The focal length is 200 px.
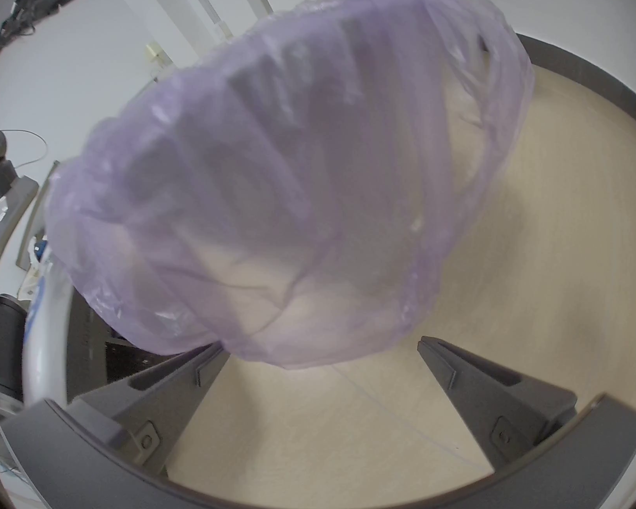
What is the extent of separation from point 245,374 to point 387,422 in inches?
7.60

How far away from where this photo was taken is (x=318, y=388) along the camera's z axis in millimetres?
215

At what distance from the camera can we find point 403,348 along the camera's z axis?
20.1 cm

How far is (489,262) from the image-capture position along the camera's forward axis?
0.20 meters

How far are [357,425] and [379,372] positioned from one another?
0.219 feet

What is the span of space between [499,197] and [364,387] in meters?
0.30

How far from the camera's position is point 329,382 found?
21.5 centimetres

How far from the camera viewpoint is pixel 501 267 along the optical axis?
186mm

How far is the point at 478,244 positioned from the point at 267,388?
0.33m

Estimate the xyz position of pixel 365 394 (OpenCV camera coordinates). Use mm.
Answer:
(51, 155, 196)

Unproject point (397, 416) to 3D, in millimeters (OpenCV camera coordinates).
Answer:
(83, 174, 174)

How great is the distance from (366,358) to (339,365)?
0.03 m

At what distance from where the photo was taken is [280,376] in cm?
23.7

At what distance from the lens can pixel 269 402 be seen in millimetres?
227

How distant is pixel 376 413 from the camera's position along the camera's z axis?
0.18m

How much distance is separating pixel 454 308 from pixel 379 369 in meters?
0.11

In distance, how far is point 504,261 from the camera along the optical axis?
0.19 m

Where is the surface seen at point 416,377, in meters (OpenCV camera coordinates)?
(0.104, 0.133, 0.184)
